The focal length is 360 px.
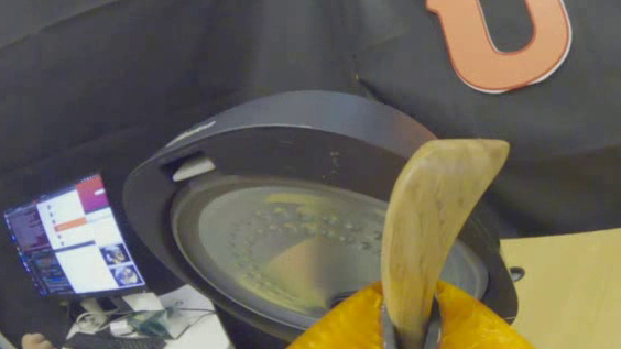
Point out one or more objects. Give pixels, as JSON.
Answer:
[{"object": "lid", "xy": [302, 236]}]

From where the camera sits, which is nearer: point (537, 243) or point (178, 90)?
point (537, 243)

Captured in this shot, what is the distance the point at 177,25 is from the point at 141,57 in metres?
0.17

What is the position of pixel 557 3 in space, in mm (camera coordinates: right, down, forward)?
(409, -337, 451)

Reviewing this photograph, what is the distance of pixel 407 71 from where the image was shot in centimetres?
79.1

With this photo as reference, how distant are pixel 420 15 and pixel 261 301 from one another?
2.442ft

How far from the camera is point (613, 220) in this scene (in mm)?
524

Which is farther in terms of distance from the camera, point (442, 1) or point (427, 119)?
point (427, 119)

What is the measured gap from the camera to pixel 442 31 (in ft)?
2.25

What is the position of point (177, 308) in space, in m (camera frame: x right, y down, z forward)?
(-0.406, 0.433, 0.927)

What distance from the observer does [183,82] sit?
93.8 centimetres

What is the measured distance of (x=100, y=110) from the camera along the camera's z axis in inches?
41.40

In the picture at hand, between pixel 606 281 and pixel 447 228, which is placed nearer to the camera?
pixel 447 228

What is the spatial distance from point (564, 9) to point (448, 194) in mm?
613

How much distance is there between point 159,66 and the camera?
3.110ft

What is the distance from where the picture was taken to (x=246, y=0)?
2.876 ft

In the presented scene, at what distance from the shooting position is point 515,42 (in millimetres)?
559

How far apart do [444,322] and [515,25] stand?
663 millimetres
